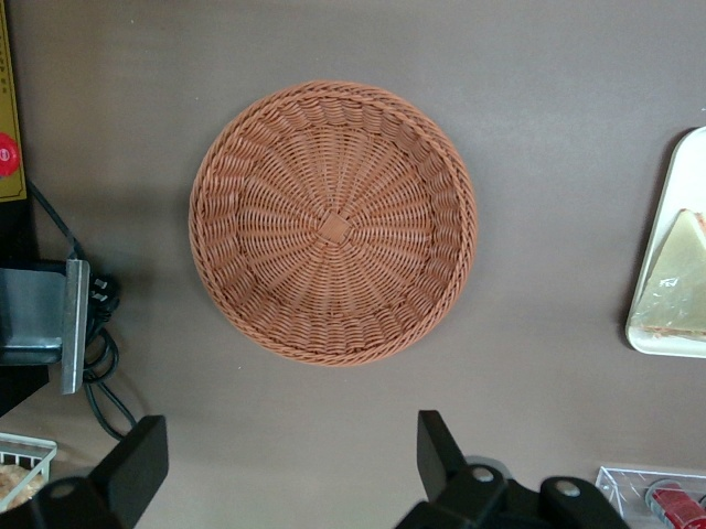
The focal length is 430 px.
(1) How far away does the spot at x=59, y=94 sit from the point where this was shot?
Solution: 45.4 cm
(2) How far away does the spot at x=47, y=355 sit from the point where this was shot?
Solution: 47.5 cm
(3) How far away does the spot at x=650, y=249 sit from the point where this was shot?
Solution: 48.9 cm
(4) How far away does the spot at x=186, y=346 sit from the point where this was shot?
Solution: 53.1 cm
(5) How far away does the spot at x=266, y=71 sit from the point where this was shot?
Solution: 44.6 cm
